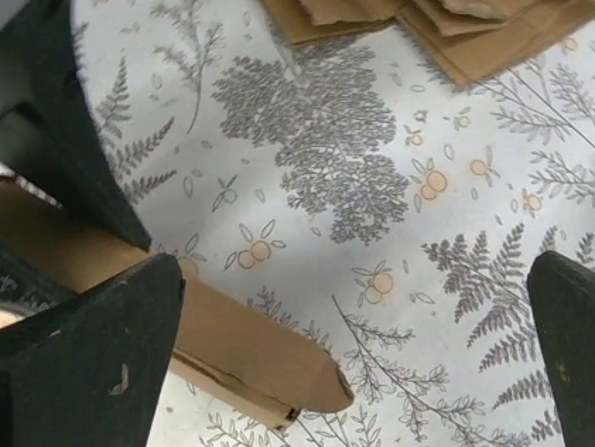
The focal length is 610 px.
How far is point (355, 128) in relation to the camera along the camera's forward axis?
316mm

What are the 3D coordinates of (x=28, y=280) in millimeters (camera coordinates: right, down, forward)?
(-75, 16, 181)

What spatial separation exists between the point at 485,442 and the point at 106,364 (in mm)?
222

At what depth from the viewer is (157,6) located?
33.1 centimetres

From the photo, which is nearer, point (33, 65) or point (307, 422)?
point (33, 65)

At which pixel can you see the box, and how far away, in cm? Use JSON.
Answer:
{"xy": [219, 333], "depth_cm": 20.4}

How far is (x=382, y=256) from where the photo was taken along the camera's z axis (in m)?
0.301

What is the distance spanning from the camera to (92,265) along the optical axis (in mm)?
206

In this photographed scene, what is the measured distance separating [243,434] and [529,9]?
0.833ft

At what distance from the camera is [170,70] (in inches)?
12.69

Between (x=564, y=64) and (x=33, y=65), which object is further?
(x=564, y=64)

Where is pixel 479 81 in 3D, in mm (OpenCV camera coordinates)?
(93, -72, 300)

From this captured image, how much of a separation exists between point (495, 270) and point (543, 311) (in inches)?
6.70

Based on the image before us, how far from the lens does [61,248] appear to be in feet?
0.681

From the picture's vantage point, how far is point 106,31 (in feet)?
1.073

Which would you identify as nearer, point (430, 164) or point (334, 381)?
point (334, 381)

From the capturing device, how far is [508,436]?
28.2cm

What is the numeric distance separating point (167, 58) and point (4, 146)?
15.0 cm
